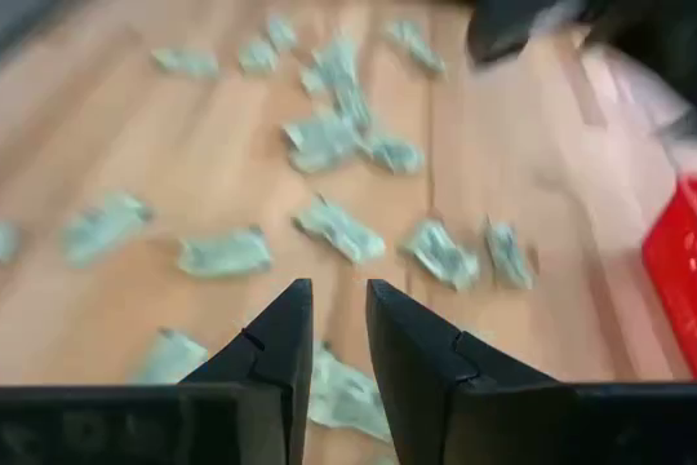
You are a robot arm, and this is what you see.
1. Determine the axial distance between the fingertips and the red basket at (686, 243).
That'd be 0.134 metres.
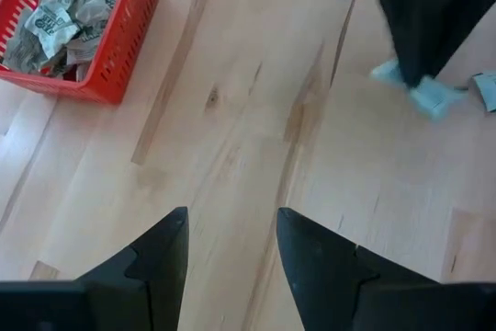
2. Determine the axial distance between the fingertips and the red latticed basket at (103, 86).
That'd be 0.130 metres.
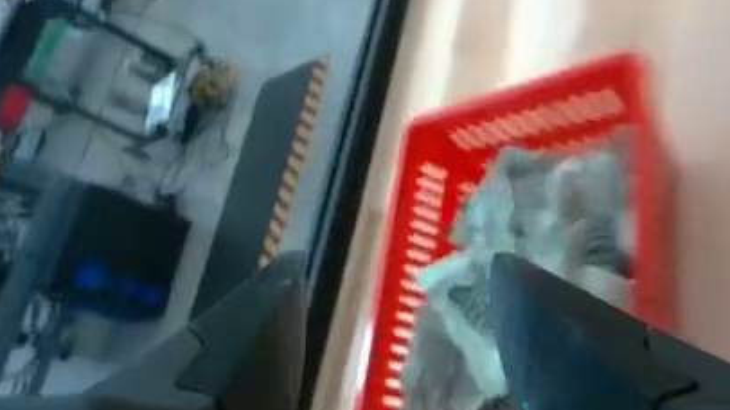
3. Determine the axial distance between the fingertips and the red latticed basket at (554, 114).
That'd be 0.135 metres.
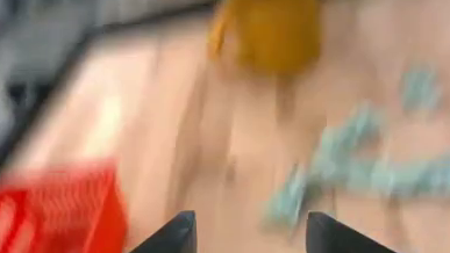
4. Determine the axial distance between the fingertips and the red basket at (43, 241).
That'd be 0.185 metres.
